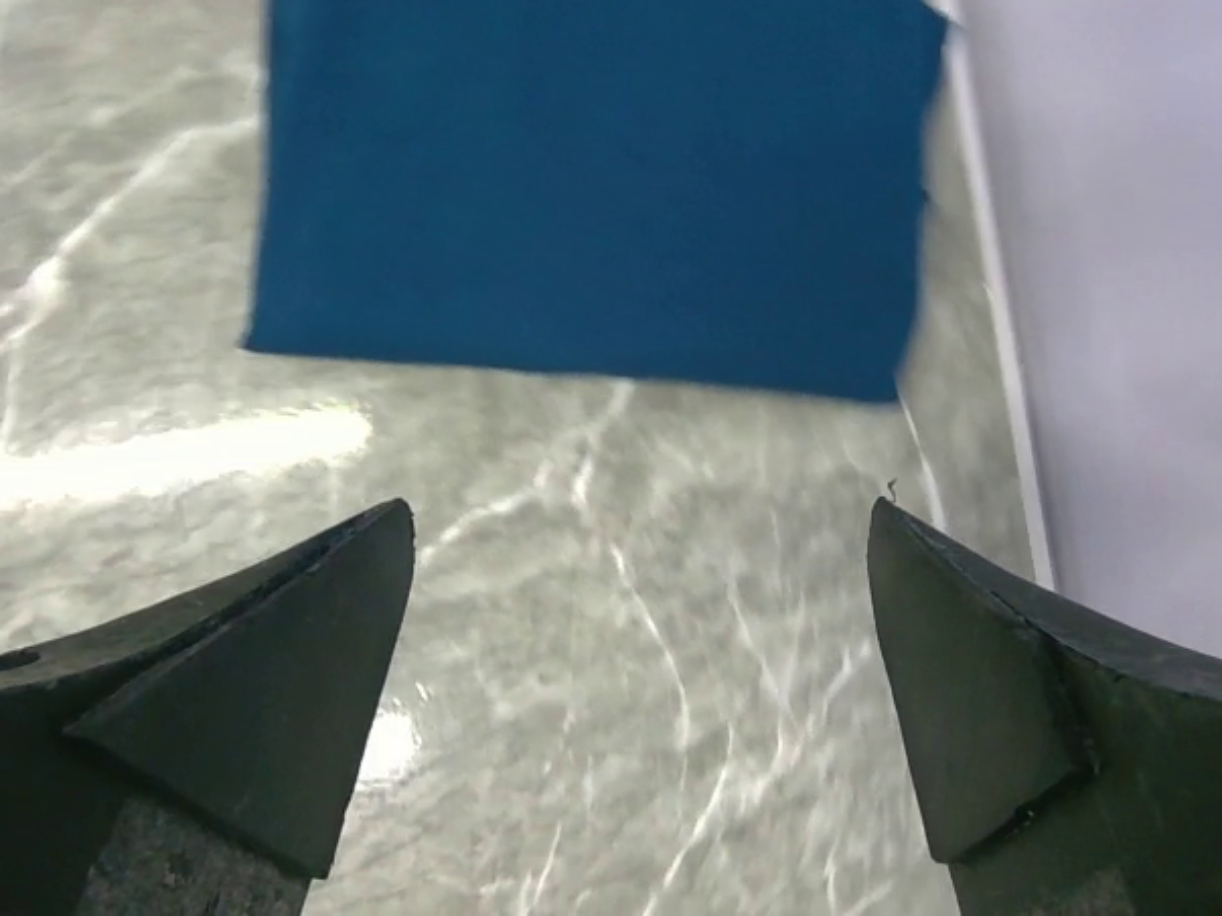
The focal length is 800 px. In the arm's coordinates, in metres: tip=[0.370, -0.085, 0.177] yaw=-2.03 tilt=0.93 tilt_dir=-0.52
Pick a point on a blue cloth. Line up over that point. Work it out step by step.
Blue cloth: at (556, 157)
Spot straight below the gripper: (623, 496)
Error right in the image: about -0.027 m
Error up in the image: about 0.133 m
Image right, in the arm's axes = (cos(yaw), sin(yaw)) = (cos(-2.03), sin(-2.03)) = (-0.443, -0.896)
Image up, in the arm's axes = (-sin(yaw), cos(yaw)) = (0.896, -0.443)
Move = error right * image right + error up * image up = -0.027 * (-0.443, -0.896) + 0.133 * (0.896, -0.443) = (0.131, -0.035) m
Target = tip + move = (0.370, -0.085) + (0.131, -0.035) = (0.501, -0.120) m
Distance to move = sqrt(0.131^2 + (-0.035)^2) = 0.136 m
Lined up to begin with (within 0.02 m)? 0.136 >= 0.02, so no
